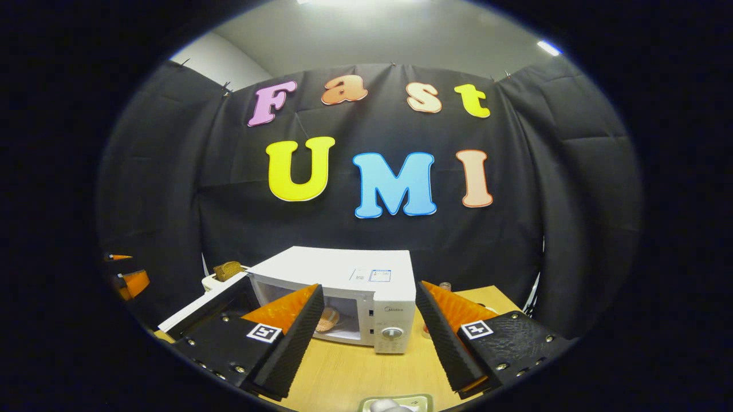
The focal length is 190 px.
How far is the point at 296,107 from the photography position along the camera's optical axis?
74.5 cm

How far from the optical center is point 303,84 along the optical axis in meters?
0.74

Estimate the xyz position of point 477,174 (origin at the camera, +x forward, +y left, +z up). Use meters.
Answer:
(0.724, -0.509, 0.186)

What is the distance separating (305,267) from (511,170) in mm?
1011

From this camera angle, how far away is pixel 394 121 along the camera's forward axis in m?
0.74

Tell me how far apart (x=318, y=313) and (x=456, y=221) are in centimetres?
74.7

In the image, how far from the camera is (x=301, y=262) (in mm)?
456

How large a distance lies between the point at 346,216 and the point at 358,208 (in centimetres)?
6.2

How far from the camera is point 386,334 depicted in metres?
0.28

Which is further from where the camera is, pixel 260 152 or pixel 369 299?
pixel 260 152

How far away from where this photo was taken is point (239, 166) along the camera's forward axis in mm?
710

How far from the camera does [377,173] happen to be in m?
0.74

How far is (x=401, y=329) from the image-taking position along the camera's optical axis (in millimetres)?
276

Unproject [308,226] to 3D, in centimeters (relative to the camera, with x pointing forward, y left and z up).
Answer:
(75.5, 25.0, -7.7)

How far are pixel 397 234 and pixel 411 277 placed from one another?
39.0cm

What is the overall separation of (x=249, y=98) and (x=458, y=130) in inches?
45.42

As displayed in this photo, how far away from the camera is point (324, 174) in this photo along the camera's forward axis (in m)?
0.74

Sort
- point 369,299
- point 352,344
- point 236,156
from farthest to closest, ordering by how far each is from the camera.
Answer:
1. point 236,156
2. point 352,344
3. point 369,299

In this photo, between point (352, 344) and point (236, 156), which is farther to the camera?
point (236, 156)

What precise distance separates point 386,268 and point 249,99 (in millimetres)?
1170

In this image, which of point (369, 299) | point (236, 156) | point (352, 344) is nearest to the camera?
point (369, 299)

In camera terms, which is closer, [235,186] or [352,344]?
[352,344]

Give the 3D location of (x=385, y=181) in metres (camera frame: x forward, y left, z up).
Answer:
(0.744, -0.074, 0.137)
